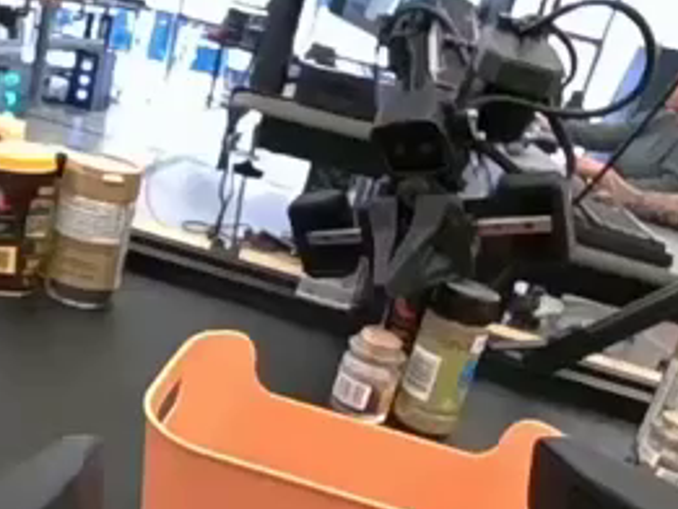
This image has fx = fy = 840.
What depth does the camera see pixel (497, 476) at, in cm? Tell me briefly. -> Roughly 45.1 cm.
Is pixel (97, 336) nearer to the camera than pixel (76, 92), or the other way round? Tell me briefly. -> The nearer one is pixel (97, 336).
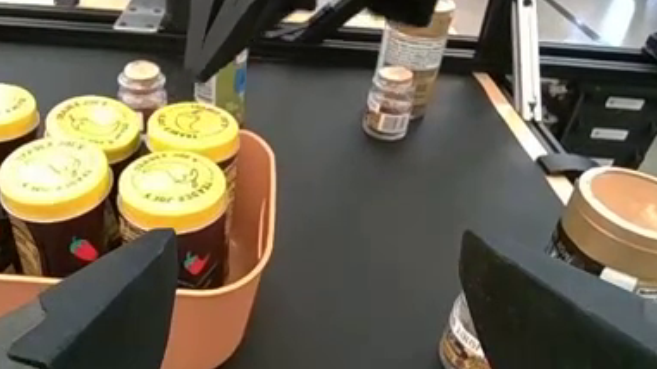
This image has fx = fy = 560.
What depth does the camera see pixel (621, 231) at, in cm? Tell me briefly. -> Roughly 26.7 cm.
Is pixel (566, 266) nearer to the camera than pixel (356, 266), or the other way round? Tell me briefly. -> The nearer one is pixel (566, 266).
